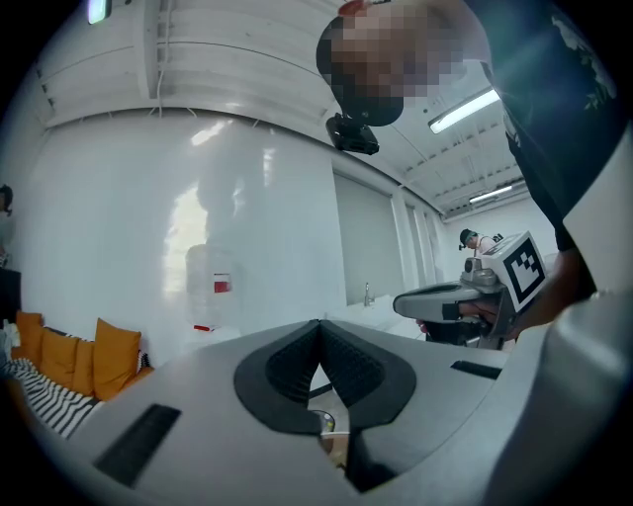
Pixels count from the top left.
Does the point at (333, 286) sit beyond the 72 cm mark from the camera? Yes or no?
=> yes
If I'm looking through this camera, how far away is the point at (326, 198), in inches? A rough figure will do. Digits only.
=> 63
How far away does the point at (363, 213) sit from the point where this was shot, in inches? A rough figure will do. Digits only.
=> 86
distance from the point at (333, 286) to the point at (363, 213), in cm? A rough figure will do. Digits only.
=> 128
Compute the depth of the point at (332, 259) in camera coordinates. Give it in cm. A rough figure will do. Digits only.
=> 149
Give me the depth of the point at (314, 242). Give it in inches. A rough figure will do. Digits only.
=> 56
